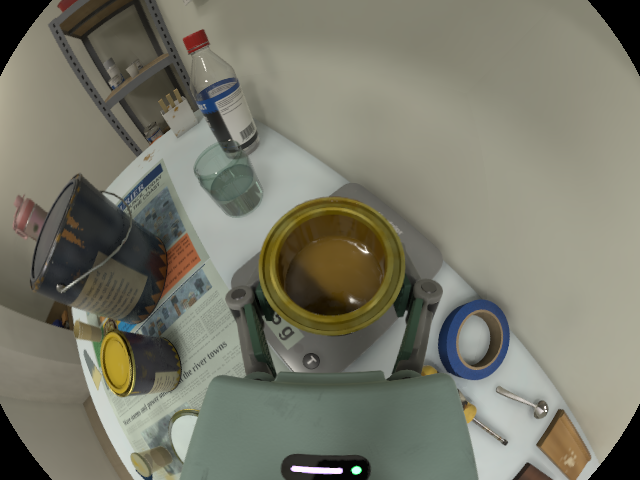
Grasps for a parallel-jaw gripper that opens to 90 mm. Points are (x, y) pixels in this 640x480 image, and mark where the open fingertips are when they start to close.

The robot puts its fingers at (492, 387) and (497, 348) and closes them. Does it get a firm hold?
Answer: No

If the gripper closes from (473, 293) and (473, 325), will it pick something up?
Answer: No

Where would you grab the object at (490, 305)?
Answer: [[454, 394], [480, 345]]

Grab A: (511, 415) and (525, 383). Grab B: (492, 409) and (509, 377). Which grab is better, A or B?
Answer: A

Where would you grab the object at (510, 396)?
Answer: [[515, 409], [524, 390]]

